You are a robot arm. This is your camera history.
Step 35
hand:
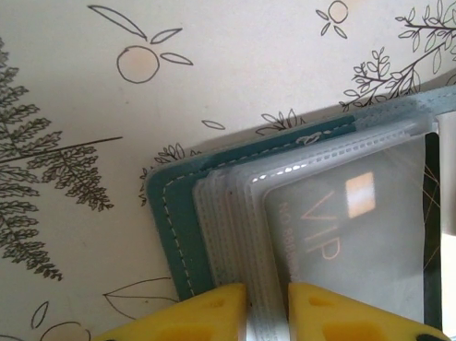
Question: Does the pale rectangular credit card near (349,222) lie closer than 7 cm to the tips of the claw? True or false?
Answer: true

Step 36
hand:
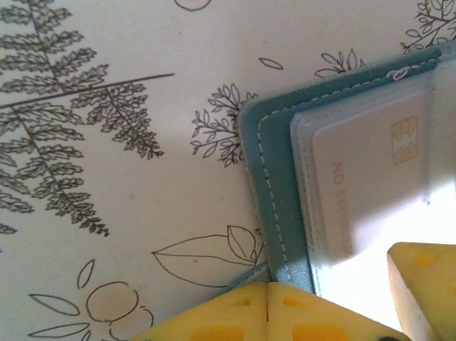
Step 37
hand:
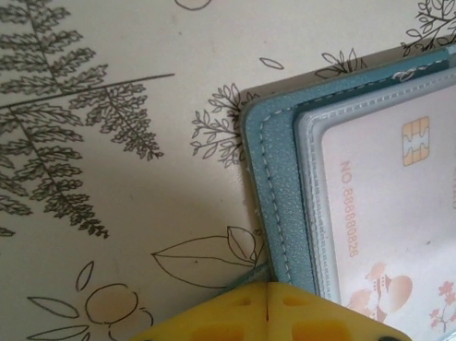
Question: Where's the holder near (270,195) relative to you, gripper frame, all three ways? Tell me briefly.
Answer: Move the gripper 0.1 cm right, 3.1 cm up and 0.0 cm forward.

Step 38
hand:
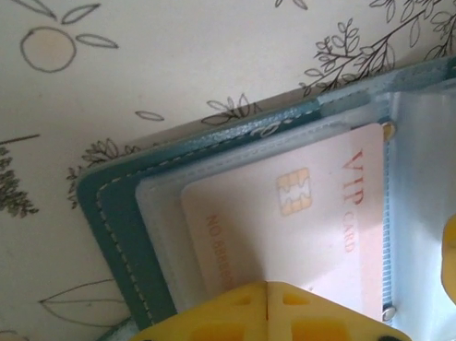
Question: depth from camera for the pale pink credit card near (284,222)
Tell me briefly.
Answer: Looks like 9.0 cm.

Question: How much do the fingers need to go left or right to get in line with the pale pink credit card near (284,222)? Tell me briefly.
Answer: 0.4 cm right or so.

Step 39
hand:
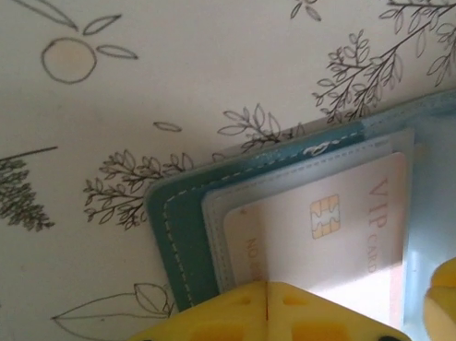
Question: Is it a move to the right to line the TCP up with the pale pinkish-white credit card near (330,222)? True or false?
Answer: true

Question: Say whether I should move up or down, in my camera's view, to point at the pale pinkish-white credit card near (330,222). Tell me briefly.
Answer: Go up.

